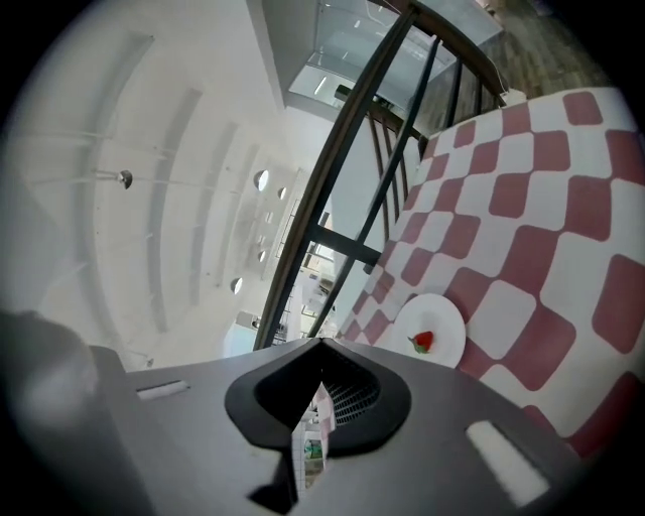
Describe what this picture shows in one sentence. A fisheye view from a gripper's camera shows a red and white checkered cloth with a small red item on a white plate, beside dark railings and a bright white ceiling with lights.
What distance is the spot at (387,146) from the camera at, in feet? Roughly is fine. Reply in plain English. The distance from the camera to the spot at (387,146) comes out to 5 feet.
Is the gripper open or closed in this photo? It isn't clear from this view, because the gripper's fingers can't be made out well enough to tell.
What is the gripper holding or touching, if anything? Nothing that can be seen
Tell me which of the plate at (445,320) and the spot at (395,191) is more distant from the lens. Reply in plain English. In this photo, of the plate at (445,320) and the spot at (395,191), the more distant one is the spot at (395,191).
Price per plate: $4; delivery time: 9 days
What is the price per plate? $4
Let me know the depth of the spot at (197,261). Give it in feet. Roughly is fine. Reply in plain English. The z-distance from the camera to the spot at (197,261) is 12 feet.
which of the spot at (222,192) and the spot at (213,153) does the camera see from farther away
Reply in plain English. Looking at the spot at (222,192) and the spot at (213,153), the one further back is the spot at (222,192).
